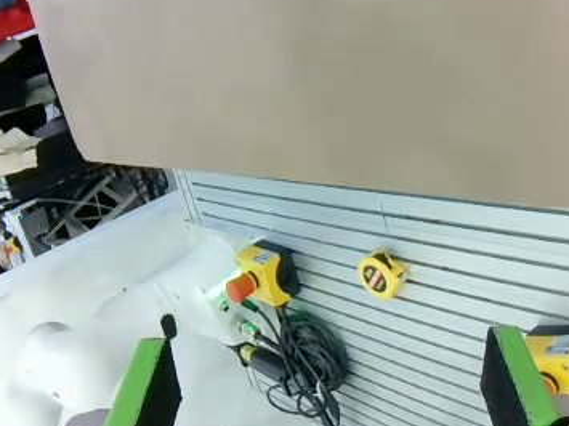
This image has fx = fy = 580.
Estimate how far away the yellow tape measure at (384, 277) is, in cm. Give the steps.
Actual size ≈ 6.0 cm
Edge pixels: (360, 261), (399, 287)
Size in the image = √((399 - 360)² + (287 - 261)²) = 47 px
Depth = focal length · actual size / size in the image = 580 · 6.0 / 47 = 74.0 cm
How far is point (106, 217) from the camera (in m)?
3.447
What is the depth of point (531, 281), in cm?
56.7
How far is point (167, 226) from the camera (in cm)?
210.6
